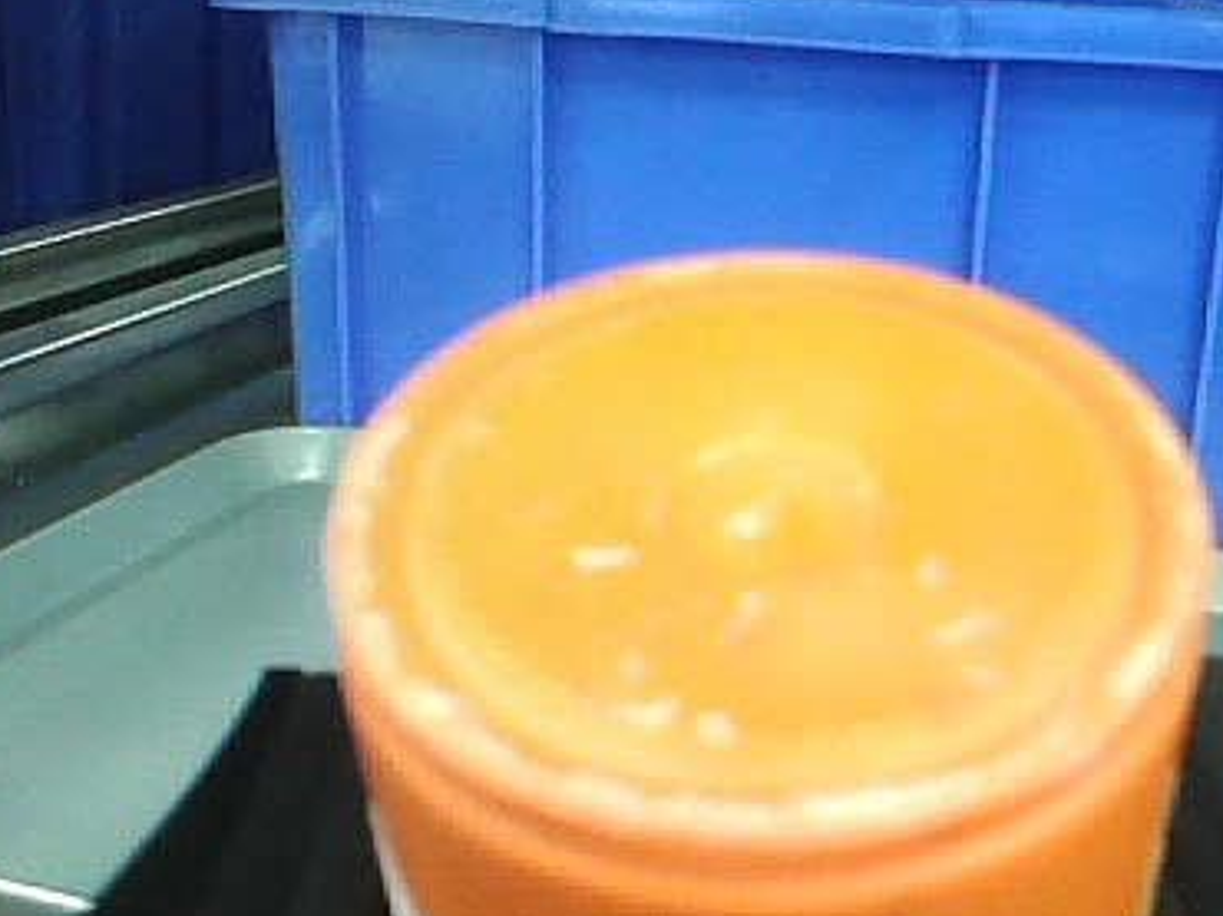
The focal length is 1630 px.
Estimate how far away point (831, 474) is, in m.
0.086
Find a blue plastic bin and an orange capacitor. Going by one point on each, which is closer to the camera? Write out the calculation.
Blue plastic bin: pixel (818, 150), depth ≈ 49.3 cm
Orange capacitor: pixel (768, 682), depth ≈ 7.6 cm
Depths: 7.6 < 49.3
Answer: orange capacitor
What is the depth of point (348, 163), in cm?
53.2
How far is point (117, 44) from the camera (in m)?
0.892
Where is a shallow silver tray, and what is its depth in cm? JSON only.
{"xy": [61, 646], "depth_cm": 42.0}
